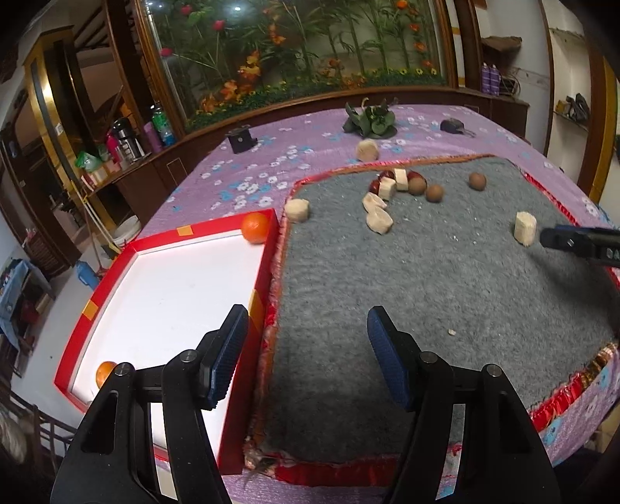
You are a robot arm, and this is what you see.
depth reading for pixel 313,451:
105 mm
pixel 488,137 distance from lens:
388 mm
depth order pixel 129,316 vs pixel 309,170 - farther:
Pixel 309,170
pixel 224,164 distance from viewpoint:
541 mm
